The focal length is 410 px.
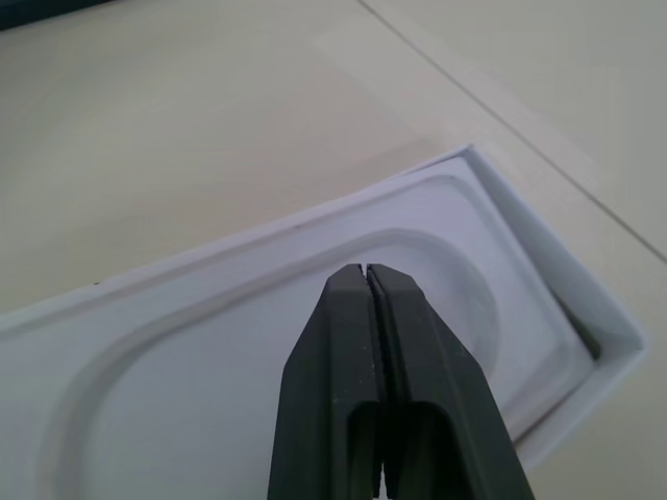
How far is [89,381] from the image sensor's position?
0.097 metres

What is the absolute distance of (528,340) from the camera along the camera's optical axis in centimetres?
12.7

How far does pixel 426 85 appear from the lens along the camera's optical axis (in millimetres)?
212

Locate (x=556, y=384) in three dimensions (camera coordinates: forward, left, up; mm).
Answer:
(119, -67, -40)

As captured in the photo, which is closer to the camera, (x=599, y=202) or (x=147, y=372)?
(x=147, y=372)

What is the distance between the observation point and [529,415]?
113mm

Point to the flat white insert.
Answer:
(235, 367)

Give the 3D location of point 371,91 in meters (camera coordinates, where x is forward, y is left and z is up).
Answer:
(0.204, -0.022, 0.079)

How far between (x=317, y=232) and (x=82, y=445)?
0.083 metres

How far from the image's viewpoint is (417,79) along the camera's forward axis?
21.3cm

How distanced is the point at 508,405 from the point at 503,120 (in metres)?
0.149

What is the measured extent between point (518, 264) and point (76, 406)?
0.135m

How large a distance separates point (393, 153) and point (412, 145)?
0.040 feet

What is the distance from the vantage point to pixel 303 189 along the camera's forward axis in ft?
0.516

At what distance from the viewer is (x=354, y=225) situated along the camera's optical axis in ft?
0.441

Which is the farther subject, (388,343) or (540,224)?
(540,224)

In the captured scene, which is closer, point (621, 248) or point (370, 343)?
point (370, 343)

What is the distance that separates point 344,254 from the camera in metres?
0.129
